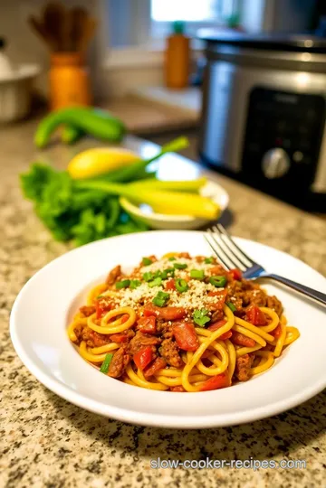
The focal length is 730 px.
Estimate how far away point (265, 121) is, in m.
1.34
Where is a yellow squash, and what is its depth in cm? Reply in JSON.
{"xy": [100, 162], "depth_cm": 116.7}
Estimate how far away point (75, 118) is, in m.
1.53
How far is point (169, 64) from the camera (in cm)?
207.5
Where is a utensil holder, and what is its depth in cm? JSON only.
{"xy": [69, 80], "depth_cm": 172.6}
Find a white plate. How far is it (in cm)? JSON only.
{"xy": [177, 219], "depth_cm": 104.9}
